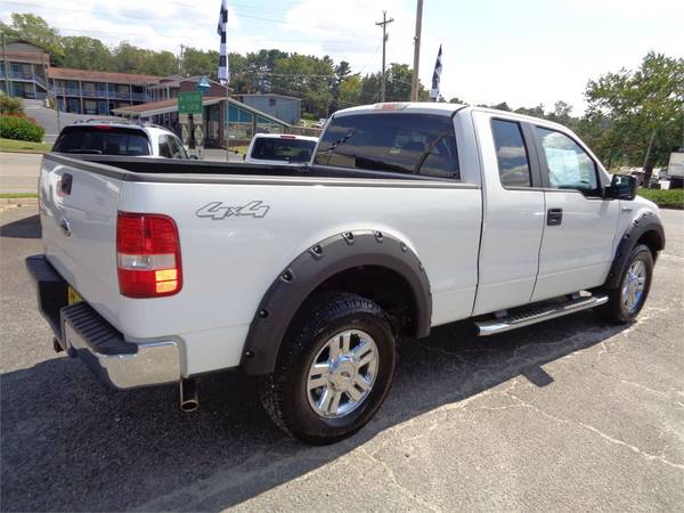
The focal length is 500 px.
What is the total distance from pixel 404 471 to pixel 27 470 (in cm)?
188

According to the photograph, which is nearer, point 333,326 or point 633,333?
point 333,326

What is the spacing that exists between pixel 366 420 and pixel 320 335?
2.33ft

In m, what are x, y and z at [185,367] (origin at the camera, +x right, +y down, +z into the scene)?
(-0.69, 0.49, 2.21)

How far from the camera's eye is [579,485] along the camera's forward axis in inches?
103

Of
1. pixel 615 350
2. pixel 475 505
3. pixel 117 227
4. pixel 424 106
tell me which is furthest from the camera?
pixel 615 350

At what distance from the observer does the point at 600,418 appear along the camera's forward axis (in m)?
3.27

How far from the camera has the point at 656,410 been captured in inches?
135

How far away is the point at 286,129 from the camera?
1551 inches

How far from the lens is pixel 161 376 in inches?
83.8

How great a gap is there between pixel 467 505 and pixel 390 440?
608 millimetres

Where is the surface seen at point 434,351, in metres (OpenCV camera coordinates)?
(0.79, 0.81, 4.23)

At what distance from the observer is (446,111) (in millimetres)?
3527

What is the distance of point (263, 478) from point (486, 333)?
1.76 m

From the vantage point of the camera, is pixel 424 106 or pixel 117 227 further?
pixel 424 106

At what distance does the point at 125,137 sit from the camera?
7.02m

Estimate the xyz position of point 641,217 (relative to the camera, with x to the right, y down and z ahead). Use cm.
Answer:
(286, -38, 479)

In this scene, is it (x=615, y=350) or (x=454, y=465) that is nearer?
(x=454, y=465)

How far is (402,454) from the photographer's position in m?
2.78

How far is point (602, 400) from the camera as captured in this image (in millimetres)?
3518

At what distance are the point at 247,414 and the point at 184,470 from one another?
1.93 feet

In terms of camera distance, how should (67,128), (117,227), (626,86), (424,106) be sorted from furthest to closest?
(626,86), (67,128), (424,106), (117,227)

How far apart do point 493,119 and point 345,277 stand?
1.66 metres
